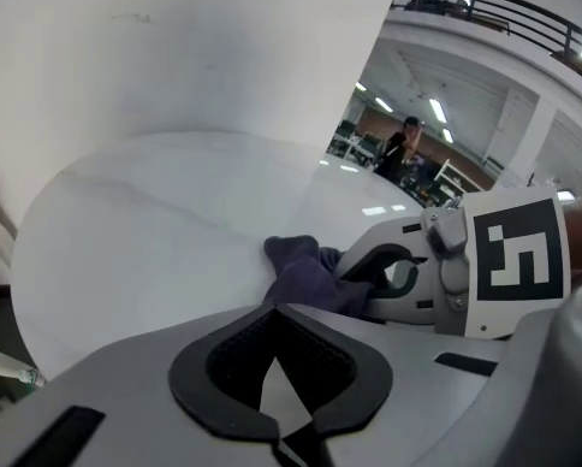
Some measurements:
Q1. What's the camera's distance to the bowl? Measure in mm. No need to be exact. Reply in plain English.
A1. This image doesn't seem to have a bowl in it.

